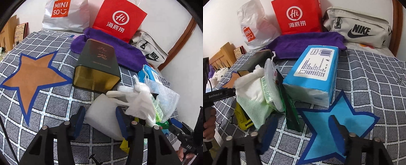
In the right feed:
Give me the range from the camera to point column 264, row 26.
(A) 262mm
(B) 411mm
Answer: (B)
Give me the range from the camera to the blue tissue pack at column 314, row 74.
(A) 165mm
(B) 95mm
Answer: (A)
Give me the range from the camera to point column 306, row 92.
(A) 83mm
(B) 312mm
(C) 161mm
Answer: (C)
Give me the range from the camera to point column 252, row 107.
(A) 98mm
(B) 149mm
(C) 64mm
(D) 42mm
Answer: (B)
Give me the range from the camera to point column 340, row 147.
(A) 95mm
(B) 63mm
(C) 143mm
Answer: (B)
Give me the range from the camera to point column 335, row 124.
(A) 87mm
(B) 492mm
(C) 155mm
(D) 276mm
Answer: (A)
